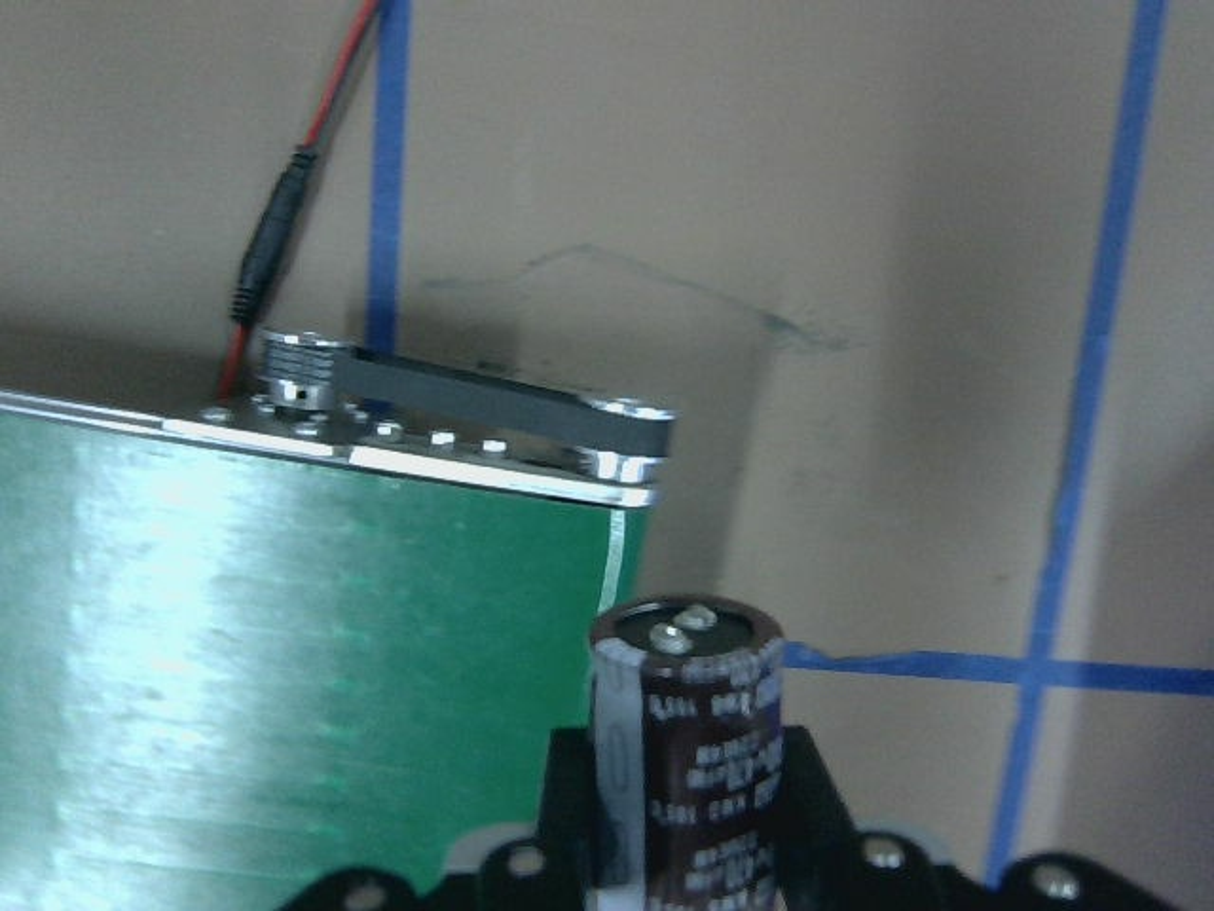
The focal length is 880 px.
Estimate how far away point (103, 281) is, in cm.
28.2
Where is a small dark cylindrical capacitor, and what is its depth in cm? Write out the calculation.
Pixel: (689, 735)
Opposite edges: (596, 753), (780, 753)
Apparent size = 780 − 596 = 184 px
Physical size ≈ 2.9 cm
Depth = focal length × physical size ÷ apparent size = 880 × 2.9 ÷ 184 = 13.9 cm
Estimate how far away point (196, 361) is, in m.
0.286
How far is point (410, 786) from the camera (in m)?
0.236
